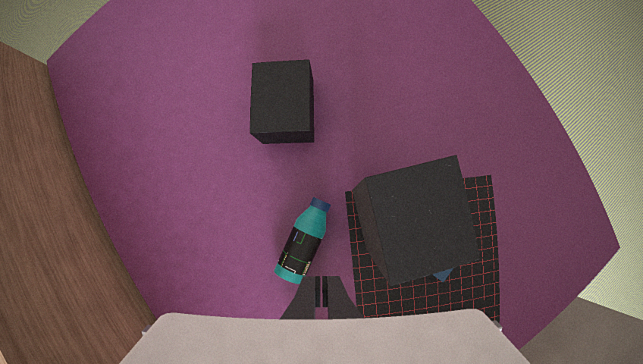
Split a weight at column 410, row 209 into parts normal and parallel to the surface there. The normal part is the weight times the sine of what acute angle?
90°
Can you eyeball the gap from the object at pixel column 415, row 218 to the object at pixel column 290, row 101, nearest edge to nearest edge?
4 inches
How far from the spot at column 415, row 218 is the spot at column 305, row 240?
9 inches
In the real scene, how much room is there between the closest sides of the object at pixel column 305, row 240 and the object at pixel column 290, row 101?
3 inches
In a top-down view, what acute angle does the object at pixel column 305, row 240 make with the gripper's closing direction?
65°
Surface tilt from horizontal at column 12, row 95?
90°
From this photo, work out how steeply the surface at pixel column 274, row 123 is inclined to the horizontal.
0°
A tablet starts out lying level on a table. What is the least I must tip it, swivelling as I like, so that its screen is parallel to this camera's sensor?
5°
